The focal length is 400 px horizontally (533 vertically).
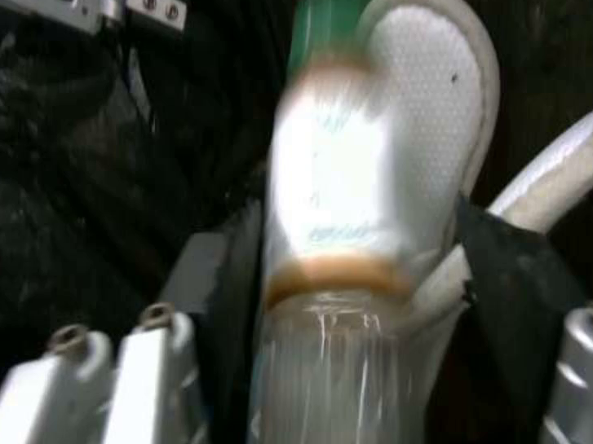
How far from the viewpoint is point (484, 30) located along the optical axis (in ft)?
0.561

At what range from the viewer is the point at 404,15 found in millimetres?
180

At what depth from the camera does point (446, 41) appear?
0.175 metres

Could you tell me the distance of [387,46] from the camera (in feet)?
0.600

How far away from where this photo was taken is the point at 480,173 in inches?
7.26

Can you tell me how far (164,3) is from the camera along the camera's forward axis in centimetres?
18.1

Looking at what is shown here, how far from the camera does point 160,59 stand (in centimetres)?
19.5

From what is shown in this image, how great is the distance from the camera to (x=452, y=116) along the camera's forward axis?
176mm
